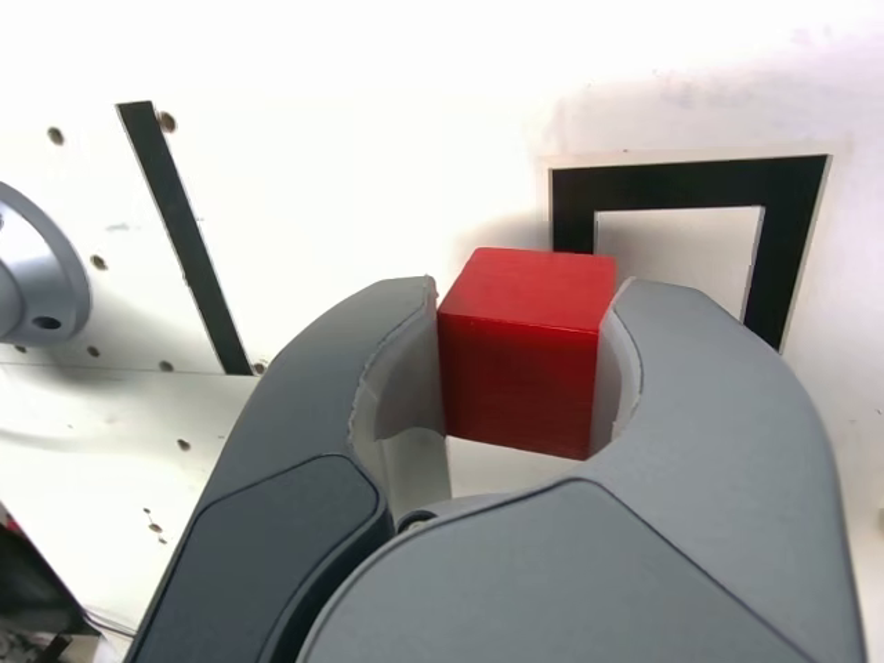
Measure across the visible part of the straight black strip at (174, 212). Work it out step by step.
Real span ≈ 14.8 cm
Opposite edges: (133, 102), (235, 374)
Apparent span = √((235 − 133)² + (374 − 102)²) = 290 px
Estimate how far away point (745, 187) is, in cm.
20.1
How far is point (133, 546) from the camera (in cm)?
45.1
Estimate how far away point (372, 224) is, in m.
0.243
